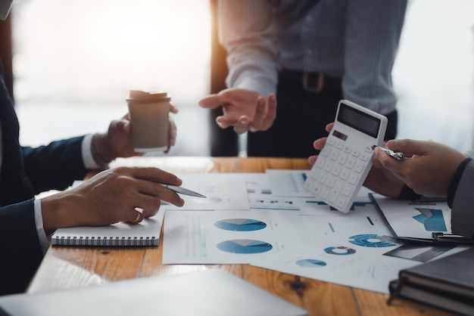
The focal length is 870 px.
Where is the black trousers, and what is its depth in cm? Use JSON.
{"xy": [300, 122], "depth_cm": 204.6}
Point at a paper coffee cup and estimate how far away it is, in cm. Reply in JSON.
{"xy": [149, 120], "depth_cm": 166.3}
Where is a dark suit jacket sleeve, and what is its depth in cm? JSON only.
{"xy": [54, 164], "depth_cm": 176.2}
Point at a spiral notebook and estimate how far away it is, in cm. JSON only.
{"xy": [111, 234], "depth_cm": 132.9}
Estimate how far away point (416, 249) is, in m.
1.31
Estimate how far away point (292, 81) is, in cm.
205.0
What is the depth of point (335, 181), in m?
1.51
